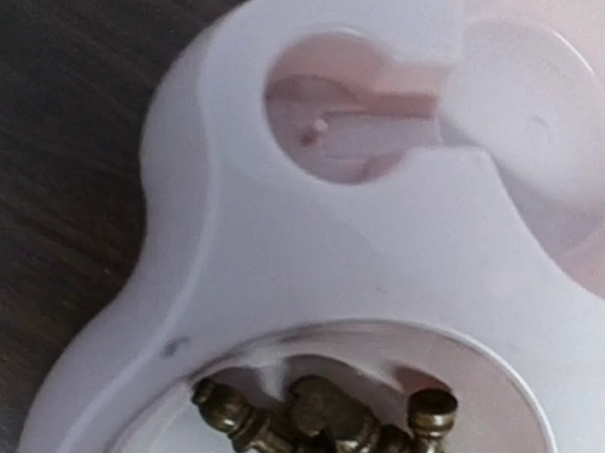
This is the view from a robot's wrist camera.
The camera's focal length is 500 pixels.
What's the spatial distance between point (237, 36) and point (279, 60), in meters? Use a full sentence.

Taking depth into account, point (237, 36) and point (279, 60) are 0.010m apart.

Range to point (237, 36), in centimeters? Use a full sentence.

The distance from the camera to point (237, 36) is 9.6cm.

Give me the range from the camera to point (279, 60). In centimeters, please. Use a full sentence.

The estimated depth of point (279, 60) from the camera is 10.1cm.

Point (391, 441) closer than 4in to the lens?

No

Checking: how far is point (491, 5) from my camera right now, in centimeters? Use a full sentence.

In this image, the depth of point (491, 5) is roughly 15.5cm.

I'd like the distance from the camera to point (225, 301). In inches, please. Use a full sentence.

In this image, the depth of point (225, 301) is roughly 3.5in.

